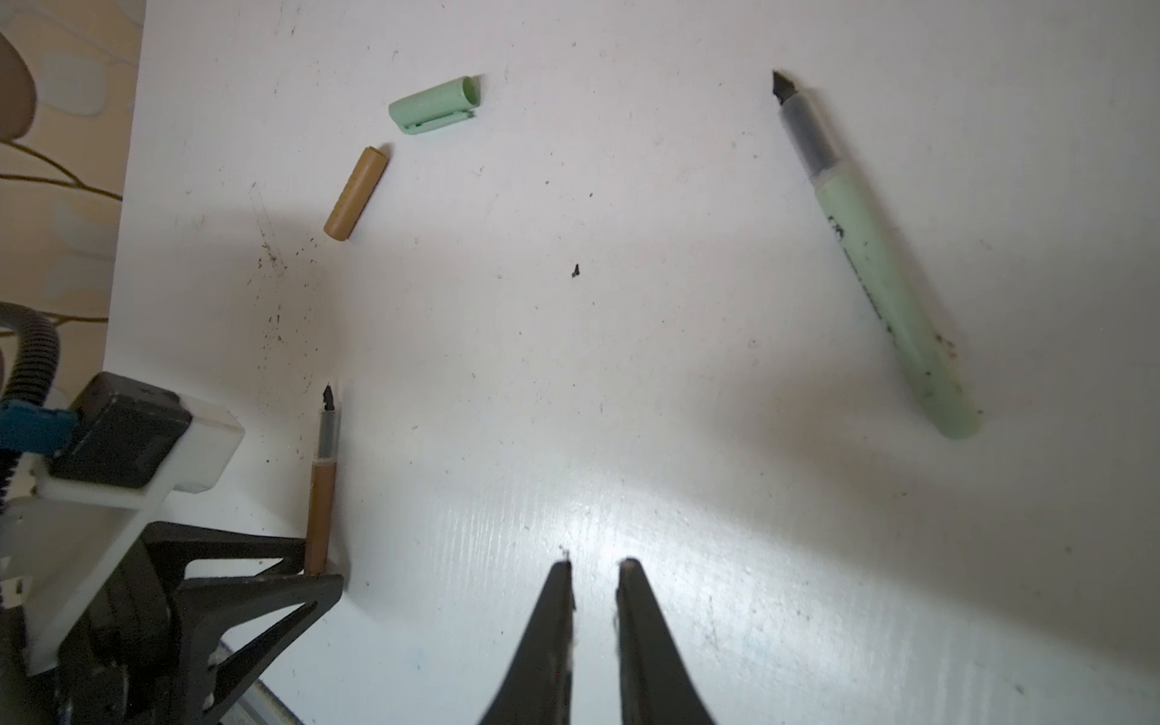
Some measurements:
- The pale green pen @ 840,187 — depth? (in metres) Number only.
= 0.128
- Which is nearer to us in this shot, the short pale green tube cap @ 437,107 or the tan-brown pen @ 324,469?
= short pale green tube cap
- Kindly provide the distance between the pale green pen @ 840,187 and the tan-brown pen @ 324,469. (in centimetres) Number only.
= 29.0
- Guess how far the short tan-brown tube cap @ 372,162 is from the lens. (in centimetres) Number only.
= 23.5
